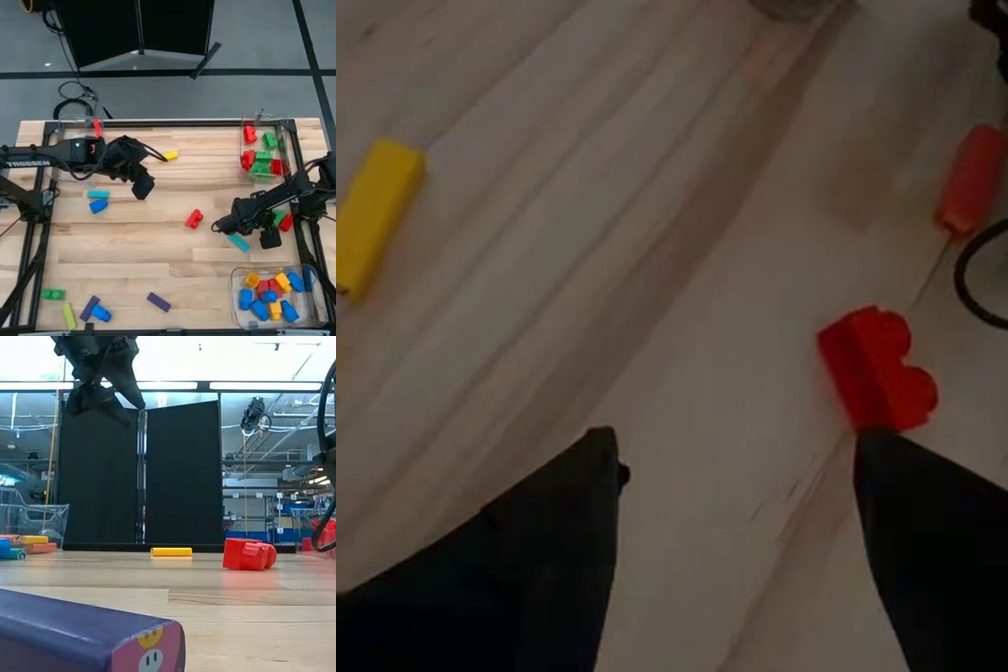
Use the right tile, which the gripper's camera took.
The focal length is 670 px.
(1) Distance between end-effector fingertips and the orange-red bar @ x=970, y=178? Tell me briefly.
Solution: The distance separating the orange-red bar @ x=970, y=178 from the fingertips is 0.357 meters.
